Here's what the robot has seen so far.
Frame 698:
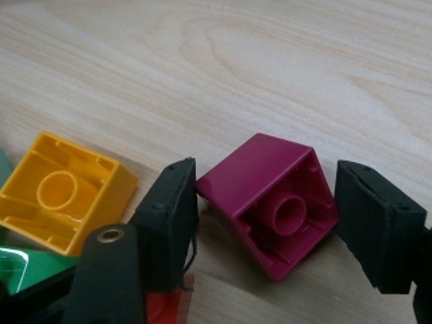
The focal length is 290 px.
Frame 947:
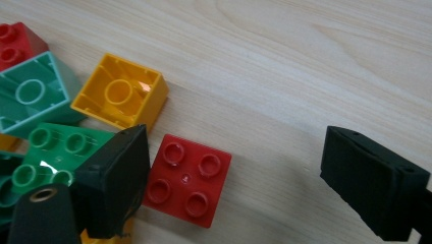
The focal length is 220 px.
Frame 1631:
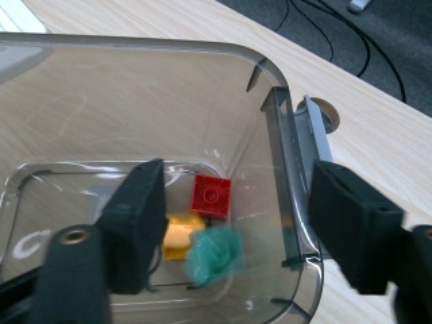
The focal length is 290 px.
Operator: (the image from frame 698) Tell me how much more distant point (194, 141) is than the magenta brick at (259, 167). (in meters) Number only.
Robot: 0.040
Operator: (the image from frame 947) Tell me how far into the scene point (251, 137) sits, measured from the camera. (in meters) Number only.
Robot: 0.119
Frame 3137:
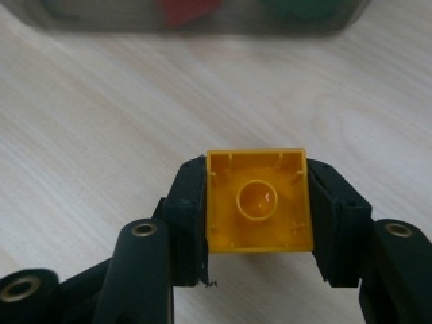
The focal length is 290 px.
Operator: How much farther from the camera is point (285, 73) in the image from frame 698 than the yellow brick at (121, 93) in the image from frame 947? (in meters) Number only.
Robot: 0.022
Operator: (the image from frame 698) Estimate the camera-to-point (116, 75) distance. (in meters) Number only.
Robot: 0.140
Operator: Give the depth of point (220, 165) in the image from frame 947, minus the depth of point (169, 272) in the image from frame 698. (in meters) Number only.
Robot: 0.029
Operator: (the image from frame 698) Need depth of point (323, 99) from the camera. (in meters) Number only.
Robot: 0.124
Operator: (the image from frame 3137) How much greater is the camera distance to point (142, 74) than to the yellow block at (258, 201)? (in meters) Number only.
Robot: 0.074
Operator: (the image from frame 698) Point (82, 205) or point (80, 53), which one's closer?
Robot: point (82, 205)
